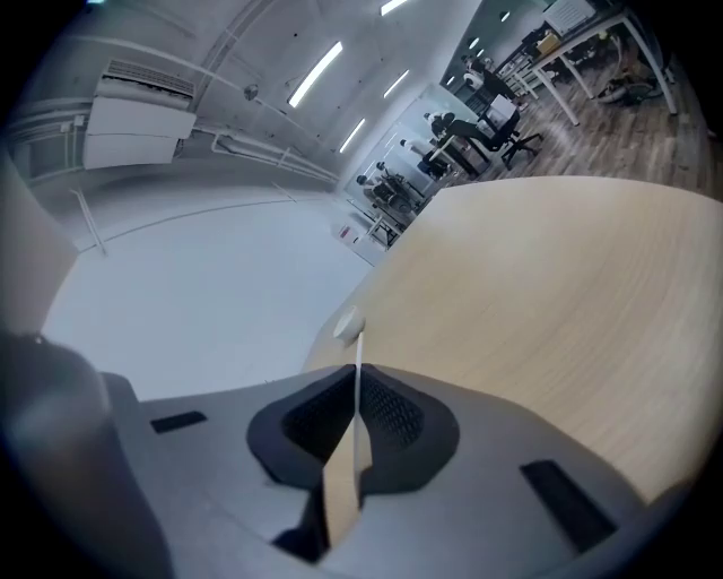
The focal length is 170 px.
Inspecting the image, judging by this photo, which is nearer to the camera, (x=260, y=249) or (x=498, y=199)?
(x=498, y=199)

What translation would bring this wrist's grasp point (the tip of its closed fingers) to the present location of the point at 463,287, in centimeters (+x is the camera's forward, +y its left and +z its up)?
(10.7, -14.8, 4.7)

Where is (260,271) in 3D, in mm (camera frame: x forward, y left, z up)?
(1147, 738, 85)

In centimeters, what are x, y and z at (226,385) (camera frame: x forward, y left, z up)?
(54.9, 57.0, -43.1)

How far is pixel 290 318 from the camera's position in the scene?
1042 mm

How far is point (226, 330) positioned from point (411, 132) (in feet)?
19.372

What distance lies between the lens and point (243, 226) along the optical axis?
4.496ft

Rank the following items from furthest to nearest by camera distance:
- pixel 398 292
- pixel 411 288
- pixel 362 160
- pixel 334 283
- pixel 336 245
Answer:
pixel 362 160 > pixel 336 245 > pixel 334 283 > pixel 398 292 > pixel 411 288

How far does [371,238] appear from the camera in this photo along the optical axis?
2676 mm

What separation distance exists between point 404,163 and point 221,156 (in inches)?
176.13

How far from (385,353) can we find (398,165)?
17.966 ft

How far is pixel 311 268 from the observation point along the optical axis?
63.00 inches

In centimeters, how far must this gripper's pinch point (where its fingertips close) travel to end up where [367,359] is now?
23.7

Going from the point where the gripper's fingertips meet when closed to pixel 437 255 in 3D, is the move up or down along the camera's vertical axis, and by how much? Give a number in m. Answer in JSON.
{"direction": "up", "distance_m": 0.113}

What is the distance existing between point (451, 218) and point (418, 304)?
254mm

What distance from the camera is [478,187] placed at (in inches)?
13.39

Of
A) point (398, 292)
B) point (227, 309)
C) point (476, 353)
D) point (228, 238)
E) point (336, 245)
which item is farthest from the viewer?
point (336, 245)

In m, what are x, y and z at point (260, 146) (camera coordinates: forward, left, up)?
(1.828, 1.429, 1.950)

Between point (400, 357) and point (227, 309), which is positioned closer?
point (400, 357)

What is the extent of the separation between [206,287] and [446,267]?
3.773ft

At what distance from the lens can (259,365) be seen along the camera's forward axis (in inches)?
27.72

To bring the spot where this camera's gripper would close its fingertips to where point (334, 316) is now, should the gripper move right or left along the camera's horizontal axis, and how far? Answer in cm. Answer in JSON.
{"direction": "left", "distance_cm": 13.4}

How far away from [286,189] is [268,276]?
104.46 inches

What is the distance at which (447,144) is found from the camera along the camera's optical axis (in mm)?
2081

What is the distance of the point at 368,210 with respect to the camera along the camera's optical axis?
4.920m

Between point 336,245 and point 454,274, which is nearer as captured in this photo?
point 454,274

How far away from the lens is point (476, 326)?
16.0cm
